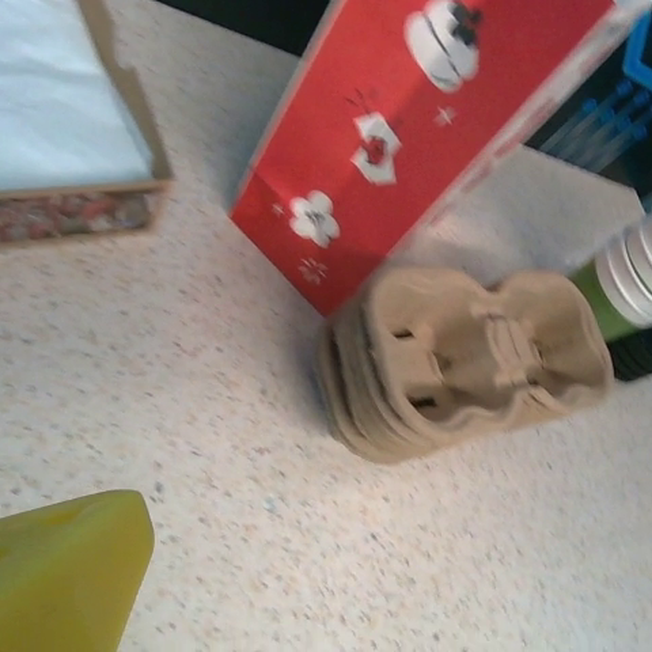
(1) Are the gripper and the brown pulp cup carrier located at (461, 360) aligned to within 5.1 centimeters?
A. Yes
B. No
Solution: B
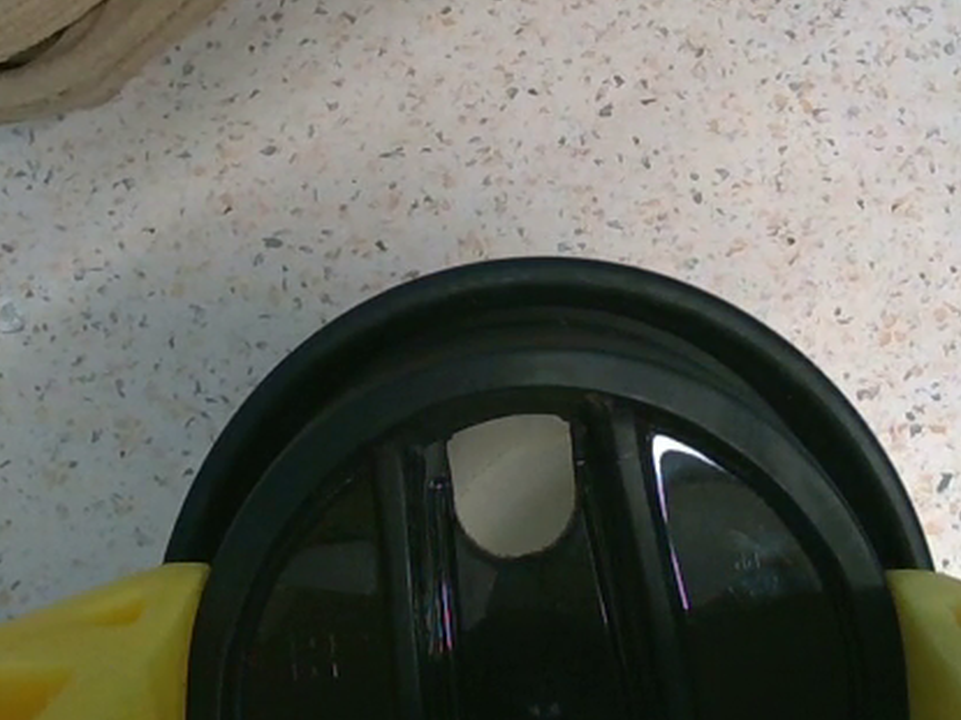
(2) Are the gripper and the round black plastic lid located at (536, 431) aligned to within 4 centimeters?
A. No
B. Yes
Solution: B
